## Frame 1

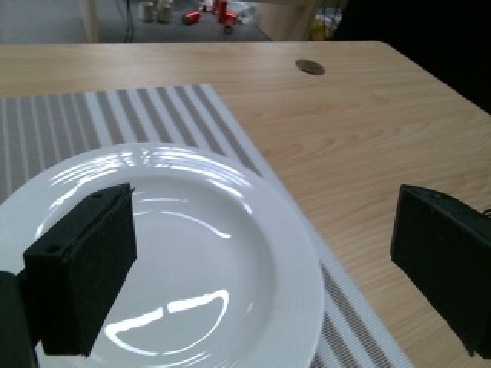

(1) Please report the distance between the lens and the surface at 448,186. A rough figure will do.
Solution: About 0.39 meters
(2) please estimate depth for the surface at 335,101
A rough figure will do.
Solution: About 0.46 meters
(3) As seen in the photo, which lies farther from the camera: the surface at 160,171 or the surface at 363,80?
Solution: The surface at 363,80
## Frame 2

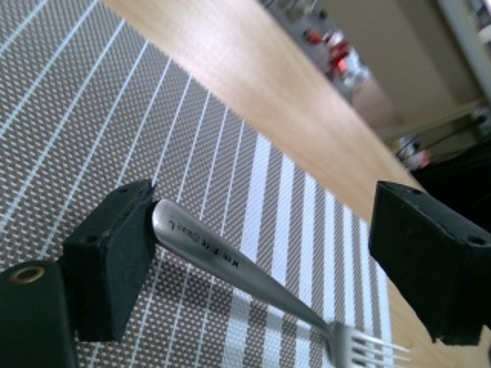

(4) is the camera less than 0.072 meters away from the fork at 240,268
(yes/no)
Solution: No
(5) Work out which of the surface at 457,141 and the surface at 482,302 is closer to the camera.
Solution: The surface at 482,302
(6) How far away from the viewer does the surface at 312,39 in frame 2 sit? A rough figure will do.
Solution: About 2.09 meters
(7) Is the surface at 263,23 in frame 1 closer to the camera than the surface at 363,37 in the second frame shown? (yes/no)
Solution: No
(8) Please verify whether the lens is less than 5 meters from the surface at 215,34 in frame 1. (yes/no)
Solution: Yes
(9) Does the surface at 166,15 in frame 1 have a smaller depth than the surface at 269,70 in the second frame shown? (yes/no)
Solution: No
